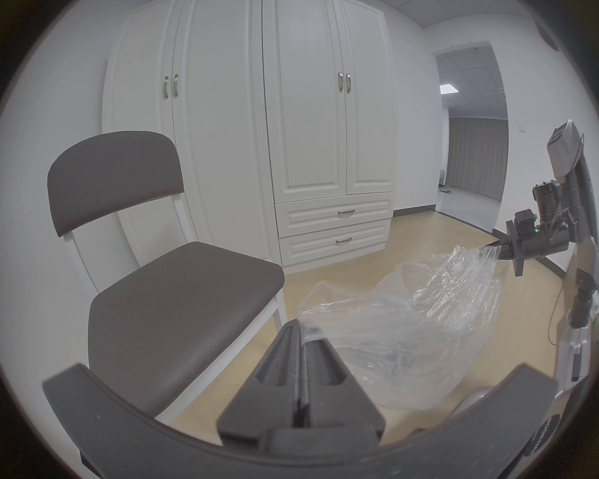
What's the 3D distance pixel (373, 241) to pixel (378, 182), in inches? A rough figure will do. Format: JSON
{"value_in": 16}

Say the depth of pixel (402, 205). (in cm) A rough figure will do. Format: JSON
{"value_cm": 175}

